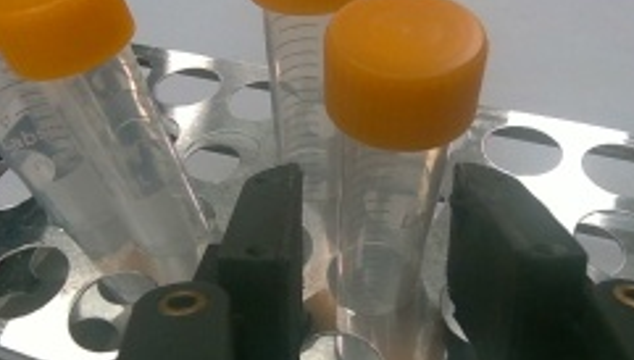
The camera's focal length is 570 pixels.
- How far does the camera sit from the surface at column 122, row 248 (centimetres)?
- 12.2 centimetres
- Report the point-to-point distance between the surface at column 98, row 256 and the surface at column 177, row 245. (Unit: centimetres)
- 2.2 centimetres
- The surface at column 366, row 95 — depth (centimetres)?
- 7.3 centimetres
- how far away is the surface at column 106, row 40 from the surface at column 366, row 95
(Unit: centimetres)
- 4.4 centimetres
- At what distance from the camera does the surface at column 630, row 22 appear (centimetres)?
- 30.7 centimetres
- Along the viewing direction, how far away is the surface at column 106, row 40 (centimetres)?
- 9.1 centimetres
